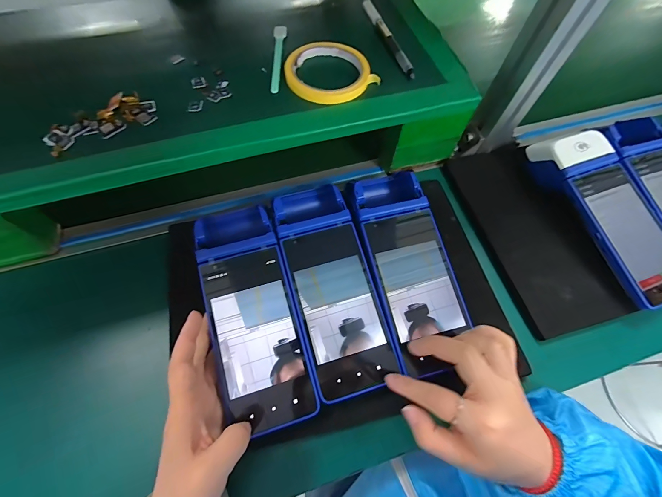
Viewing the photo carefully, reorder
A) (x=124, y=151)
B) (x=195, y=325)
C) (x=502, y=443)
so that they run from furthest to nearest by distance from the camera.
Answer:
(x=124, y=151)
(x=195, y=325)
(x=502, y=443)

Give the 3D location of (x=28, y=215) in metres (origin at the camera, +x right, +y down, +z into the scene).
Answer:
(-0.309, -0.033, 0.310)

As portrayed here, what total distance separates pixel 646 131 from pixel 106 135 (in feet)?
2.08

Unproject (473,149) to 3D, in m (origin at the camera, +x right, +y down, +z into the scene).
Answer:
(0.199, -0.137, 0.422)

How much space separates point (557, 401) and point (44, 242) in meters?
0.53

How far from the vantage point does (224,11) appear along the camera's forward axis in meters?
0.43

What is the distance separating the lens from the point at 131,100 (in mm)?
305

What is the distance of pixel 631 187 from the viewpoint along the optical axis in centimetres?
35.3

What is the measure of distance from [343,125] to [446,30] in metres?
0.51

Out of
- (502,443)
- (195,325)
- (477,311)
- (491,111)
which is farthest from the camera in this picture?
(491,111)

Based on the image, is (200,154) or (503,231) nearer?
(200,154)

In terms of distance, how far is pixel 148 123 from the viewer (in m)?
0.30

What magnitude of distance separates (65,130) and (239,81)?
17.3cm

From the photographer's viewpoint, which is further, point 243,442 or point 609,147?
point 609,147

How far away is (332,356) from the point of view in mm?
281

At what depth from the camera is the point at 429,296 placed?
305 mm

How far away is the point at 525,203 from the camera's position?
15.01 inches

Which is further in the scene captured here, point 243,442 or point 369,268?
point 369,268

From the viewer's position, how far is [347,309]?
297 mm

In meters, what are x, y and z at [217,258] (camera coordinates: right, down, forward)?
(-0.111, 0.010, 0.298)

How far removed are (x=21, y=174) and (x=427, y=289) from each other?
39.5cm

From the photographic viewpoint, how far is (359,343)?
288 mm

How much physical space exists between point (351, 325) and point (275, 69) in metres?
0.29
